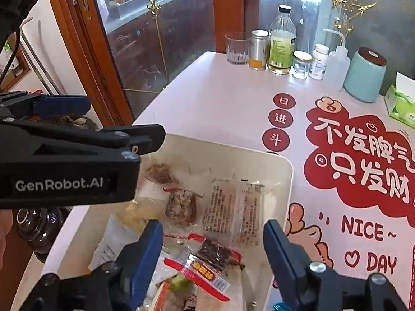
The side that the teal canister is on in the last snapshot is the right.
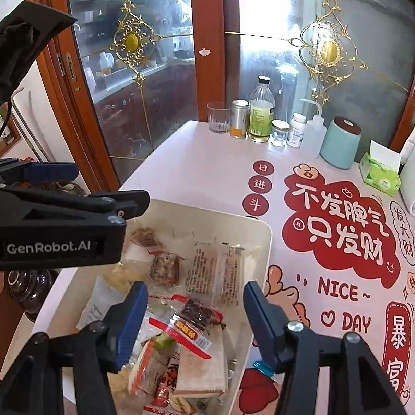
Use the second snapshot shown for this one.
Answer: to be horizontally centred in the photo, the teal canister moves left.
